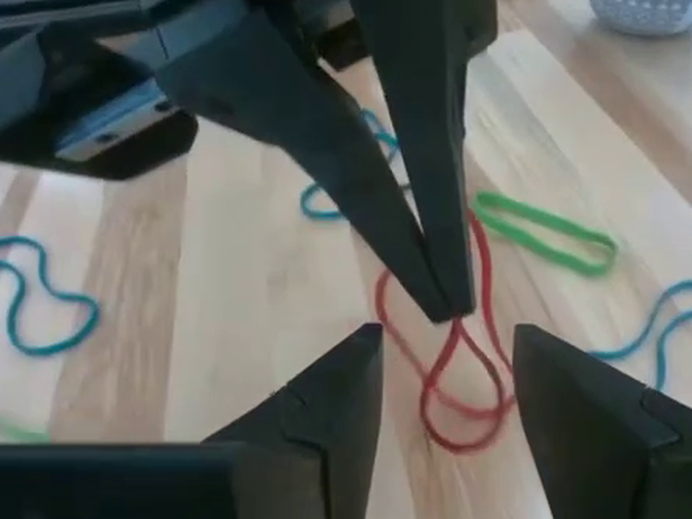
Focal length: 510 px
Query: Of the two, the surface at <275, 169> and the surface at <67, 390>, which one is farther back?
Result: That's the surface at <275, 169>.
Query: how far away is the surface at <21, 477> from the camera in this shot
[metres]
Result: Estimated at 0.039 m.
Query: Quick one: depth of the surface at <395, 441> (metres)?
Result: Looks like 0.188 m.
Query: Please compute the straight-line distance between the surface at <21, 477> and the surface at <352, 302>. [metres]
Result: Somewhere around 0.197 m.
